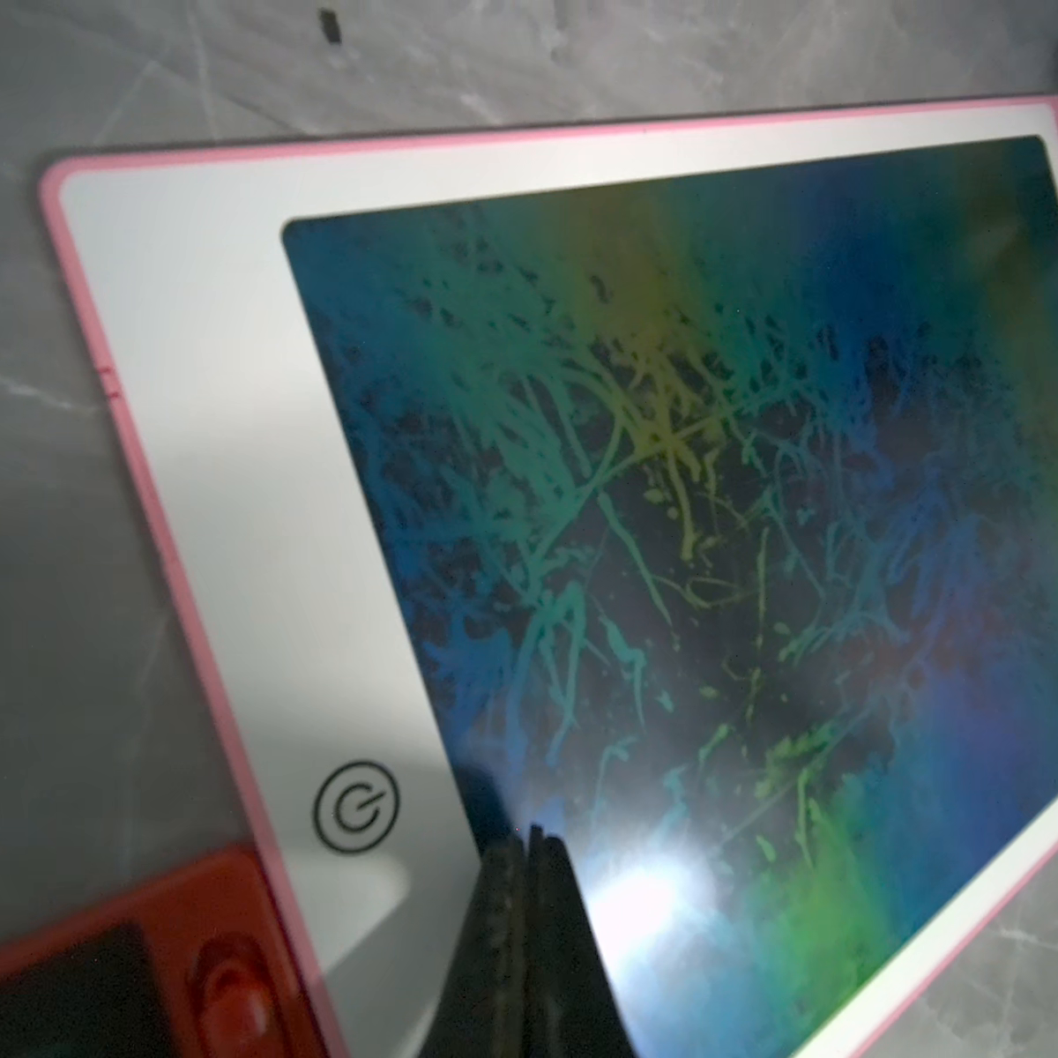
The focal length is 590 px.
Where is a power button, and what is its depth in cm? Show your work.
Location: (357, 806)
Opposite edges: (315, 795), (397, 819)
Size in pixels = sqrt((397 - 315)^2 + (819 - 795)^2) = 85 px
Real size: about 1.2 cm
Distance from the camera = focal length * real size / size in pixels = 590 * 1.2 / 85 = 8.3 cm
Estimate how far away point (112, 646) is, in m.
0.078
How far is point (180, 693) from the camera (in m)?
0.080
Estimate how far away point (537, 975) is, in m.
0.068
